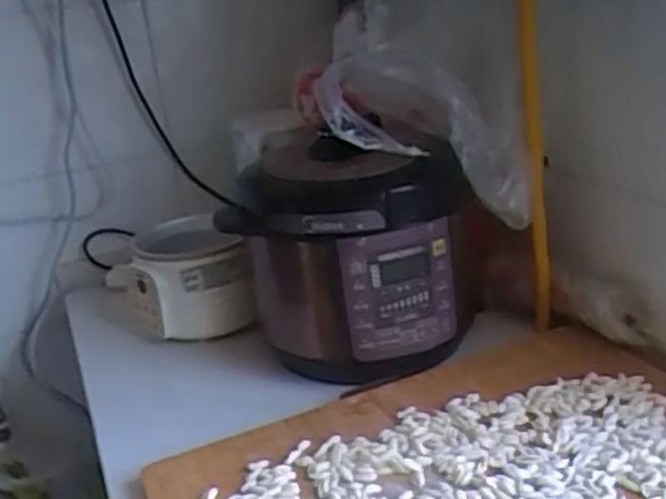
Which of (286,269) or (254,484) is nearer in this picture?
(254,484)

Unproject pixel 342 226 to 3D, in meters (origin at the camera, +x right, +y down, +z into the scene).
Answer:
(0.010, -0.024, 0.766)

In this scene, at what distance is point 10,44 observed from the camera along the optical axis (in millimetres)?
1118

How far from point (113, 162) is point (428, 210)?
58.4 cm

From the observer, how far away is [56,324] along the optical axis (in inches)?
47.66

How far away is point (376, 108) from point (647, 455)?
50.4cm

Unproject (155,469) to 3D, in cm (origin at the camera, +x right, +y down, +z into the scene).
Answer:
(-17.0, 21.1, 73.1)

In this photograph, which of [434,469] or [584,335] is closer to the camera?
[434,469]

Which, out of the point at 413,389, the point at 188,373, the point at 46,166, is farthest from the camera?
the point at 46,166

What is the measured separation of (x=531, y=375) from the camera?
32.19 inches

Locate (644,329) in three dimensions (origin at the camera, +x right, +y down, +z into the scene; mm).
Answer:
(355, 91, 856)

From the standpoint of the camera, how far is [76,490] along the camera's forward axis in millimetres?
1273

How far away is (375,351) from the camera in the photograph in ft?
2.741

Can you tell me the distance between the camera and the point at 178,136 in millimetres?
1217

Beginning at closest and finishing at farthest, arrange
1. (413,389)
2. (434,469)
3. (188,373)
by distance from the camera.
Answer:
1. (434,469)
2. (413,389)
3. (188,373)

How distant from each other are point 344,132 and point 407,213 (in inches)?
5.38

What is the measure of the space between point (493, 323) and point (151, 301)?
0.452 metres

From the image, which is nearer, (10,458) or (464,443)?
(464,443)

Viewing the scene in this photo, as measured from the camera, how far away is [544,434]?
2.324 ft

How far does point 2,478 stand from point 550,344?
845 millimetres

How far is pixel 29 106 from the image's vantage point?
115.5cm

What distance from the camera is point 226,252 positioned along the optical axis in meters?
0.957

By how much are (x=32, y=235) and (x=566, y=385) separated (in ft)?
2.794
